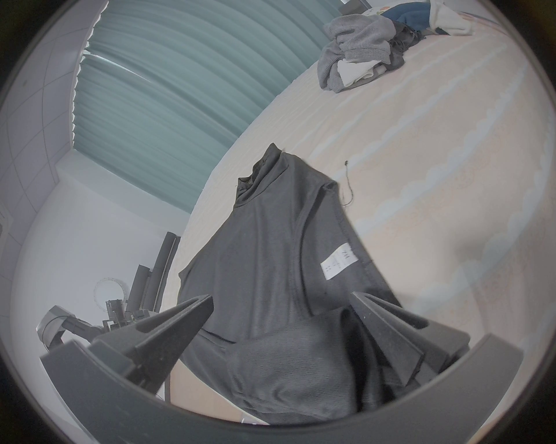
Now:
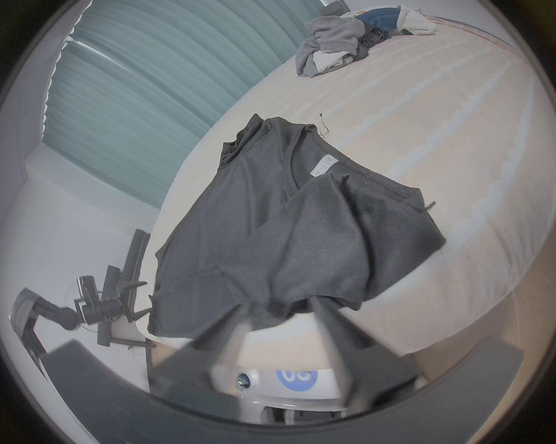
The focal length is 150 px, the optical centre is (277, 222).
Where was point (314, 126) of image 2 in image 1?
[335, 184]
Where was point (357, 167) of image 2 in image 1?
[378, 280]
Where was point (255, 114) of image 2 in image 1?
[273, 144]
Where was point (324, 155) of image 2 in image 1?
[341, 244]
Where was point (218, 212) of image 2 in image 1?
[230, 264]
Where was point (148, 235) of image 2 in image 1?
[178, 239]
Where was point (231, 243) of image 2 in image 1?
[238, 309]
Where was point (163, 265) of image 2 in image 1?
[184, 288]
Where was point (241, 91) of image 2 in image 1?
[266, 99]
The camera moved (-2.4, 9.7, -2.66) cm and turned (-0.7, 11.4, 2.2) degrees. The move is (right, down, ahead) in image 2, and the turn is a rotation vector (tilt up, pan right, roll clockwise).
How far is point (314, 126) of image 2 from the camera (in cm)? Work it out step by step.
Match in image 1: (335, 184)
Lens distortion: too large to triangulate
Estimated depth ≈ 20.2 cm
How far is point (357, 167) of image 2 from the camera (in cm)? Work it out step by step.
Match in image 1: (378, 280)
Lens distortion: too large to triangulate
Estimated depth ≈ 13.7 cm
